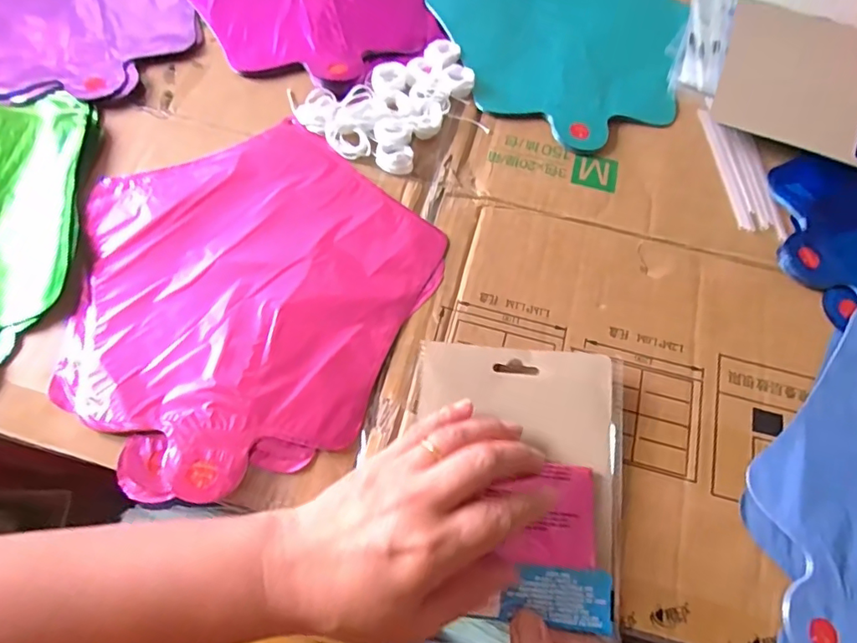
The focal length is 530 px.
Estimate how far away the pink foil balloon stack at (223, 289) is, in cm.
34.6
